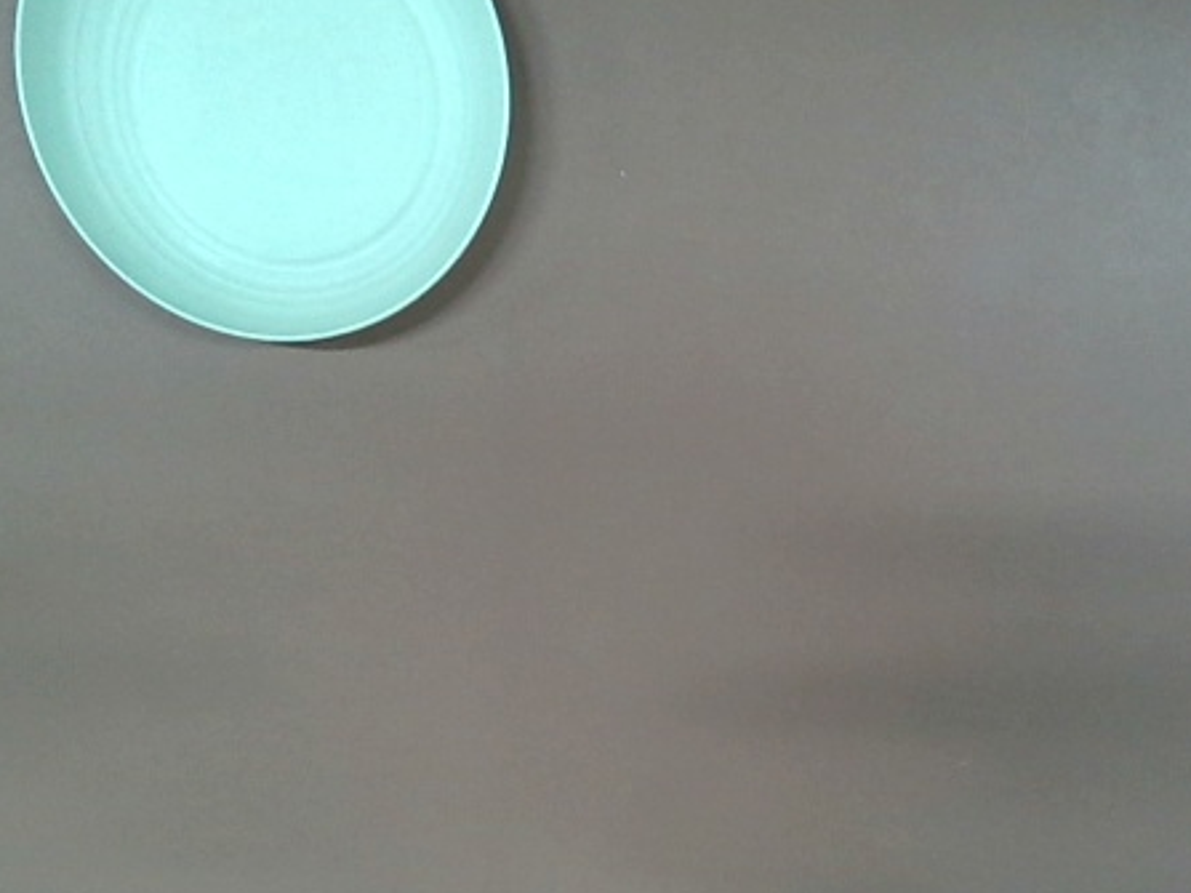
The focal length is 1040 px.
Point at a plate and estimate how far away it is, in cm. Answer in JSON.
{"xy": [267, 107], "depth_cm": 50.0}
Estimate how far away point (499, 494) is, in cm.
55.6
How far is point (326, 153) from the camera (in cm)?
50.5
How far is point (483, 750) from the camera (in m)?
0.595
